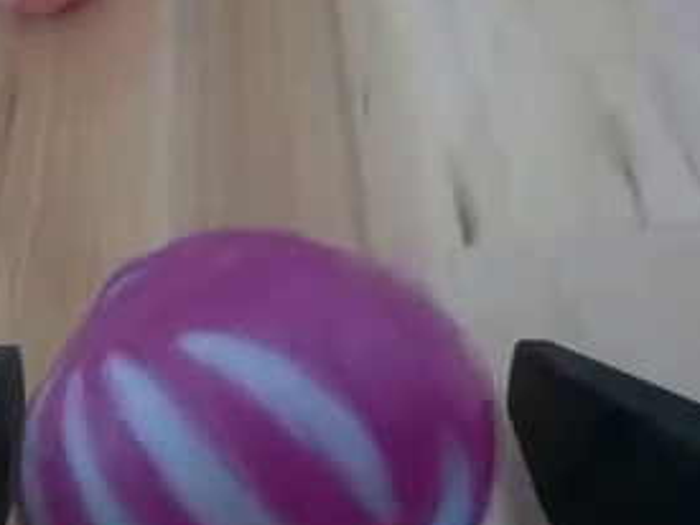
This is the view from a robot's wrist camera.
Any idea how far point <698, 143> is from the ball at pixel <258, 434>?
I'd say 98 millimetres.

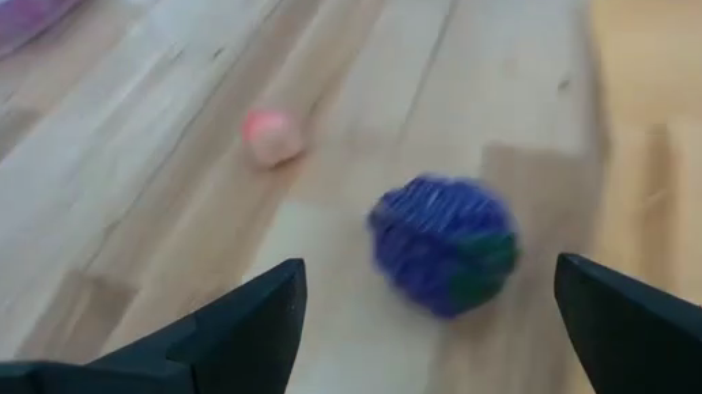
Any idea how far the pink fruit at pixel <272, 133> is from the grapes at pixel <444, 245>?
I'd say 112 millimetres.

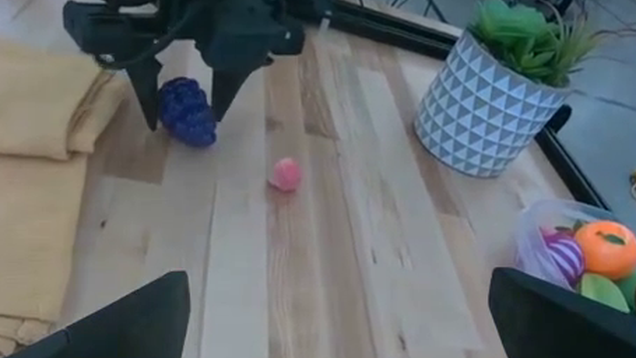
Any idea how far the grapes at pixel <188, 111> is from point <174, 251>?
I'd say 127 millimetres.

